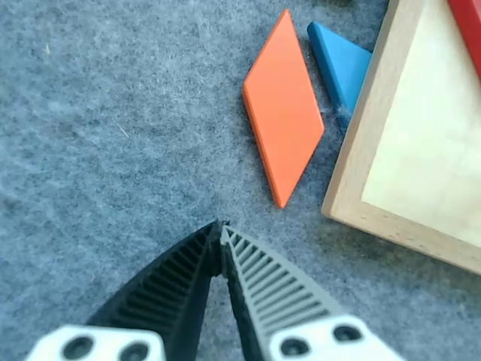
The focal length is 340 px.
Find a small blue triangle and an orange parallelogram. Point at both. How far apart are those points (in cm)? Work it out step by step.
Small blue triangle: at (343, 62), depth ≈ 13.0 cm
Orange parallelogram: at (279, 98), depth ≈ 12.6 cm
Difference in the image plane ≈ 2.8 cm
Depth difference = 13.0 − 12.6 = 0.4 cm
Straight-line distance = √(difference in the image plane² + depth difference²) = √(2.8² + 0.4²) = 2.8 cm
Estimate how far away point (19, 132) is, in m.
0.12
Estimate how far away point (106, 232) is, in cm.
12.7
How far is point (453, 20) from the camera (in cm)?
13.7
